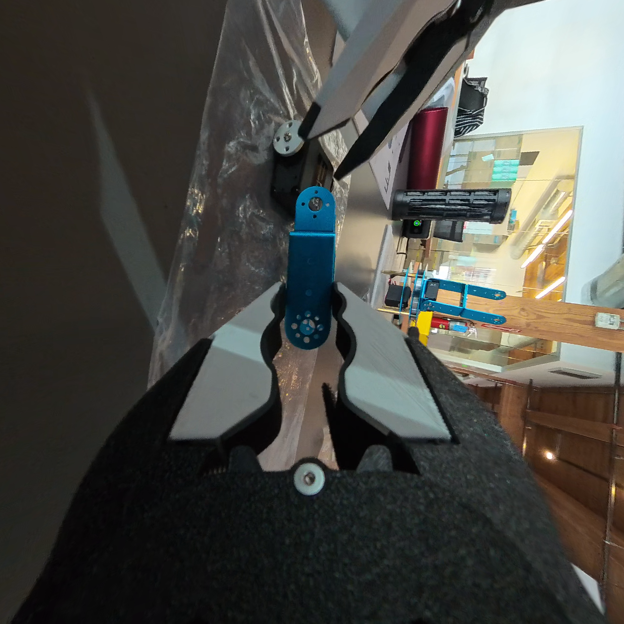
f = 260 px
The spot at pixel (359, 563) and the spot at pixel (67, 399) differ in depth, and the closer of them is the spot at pixel (359, 563).
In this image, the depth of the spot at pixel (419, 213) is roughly 481 millimeters.
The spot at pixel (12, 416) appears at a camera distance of 74 millimeters.
